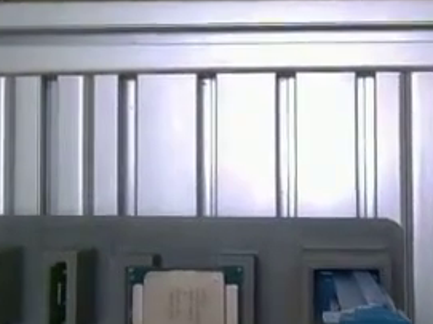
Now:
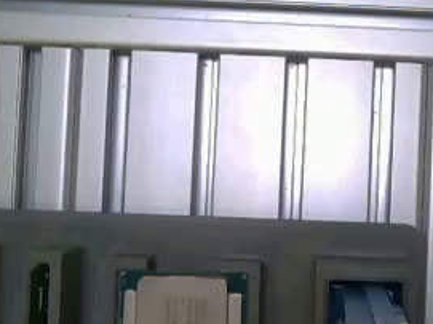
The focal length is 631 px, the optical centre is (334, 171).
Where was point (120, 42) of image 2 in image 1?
[125, 67]
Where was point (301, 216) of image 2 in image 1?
[296, 213]
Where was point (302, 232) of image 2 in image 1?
[291, 228]
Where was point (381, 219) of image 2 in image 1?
[370, 214]
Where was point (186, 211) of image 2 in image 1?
[192, 212]
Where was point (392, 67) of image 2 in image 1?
[373, 77]
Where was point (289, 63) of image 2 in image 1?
[280, 77]
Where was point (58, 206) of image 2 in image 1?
[78, 212]
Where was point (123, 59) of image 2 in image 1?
[130, 83]
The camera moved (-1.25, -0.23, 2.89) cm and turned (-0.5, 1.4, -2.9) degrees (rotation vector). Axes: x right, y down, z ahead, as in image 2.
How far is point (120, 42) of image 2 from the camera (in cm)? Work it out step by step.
Match in image 1: (125, 67)
Lens distortion: small
Without the rotation = (125, 67) rotated by (0.5, -1.4, 2.9) degrees = (113, 49)
Parallax in x = 113 - 120 = -7 px, too small to triangulate
Estimated depth ≈ 27.8 cm
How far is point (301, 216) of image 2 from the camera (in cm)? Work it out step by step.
Match in image 1: (296, 213)
Lens distortion: small
Without the rotation = (296, 213) rotated by (0.5, -1.4, 2.9) degrees = (279, 205)
Parallax in x = 279 - 301 = -22 px
Pixels from centre = 279 - 334 = -55 px
Depth = (focal length · move right - pixels from centre · move ahead) / parallax = (631 · (-1.25) - (-55) · 2.89) / (-22) = (-788.75 - (-158.95)) / (-22) = -629.8 / (-22) = 28.6 cm
